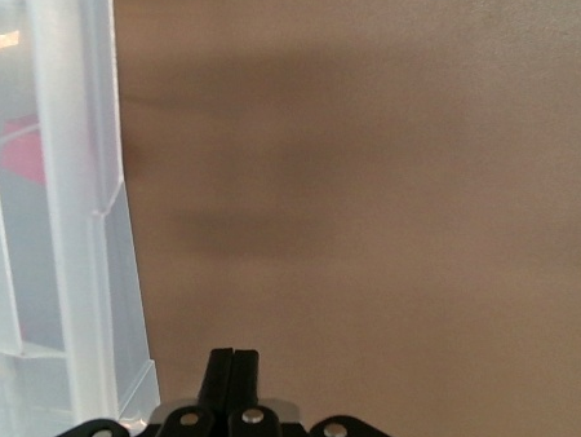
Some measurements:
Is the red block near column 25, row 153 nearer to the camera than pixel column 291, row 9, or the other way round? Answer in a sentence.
Between the red block near column 25, row 153 and pixel column 291, row 9, the nearer to the camera turns out to be the red block near column 25, row 153.
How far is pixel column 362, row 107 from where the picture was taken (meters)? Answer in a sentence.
The distance from the camera to pixel column 362, row 107 is 0.275 meters.
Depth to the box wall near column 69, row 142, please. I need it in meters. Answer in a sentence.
Looking through the camera, the box wall near column 69, row 142 is about 0.207 meters away.
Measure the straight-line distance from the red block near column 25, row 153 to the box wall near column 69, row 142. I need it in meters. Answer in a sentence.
The distance of the red block near column 25, row 153 from the box wall near column 69, row 142 is about 0.030 meters.
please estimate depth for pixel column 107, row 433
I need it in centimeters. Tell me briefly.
Pixel column 107, row 433 is at a depth of 11.0 centimeters.
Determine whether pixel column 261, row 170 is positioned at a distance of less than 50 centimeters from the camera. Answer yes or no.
yes
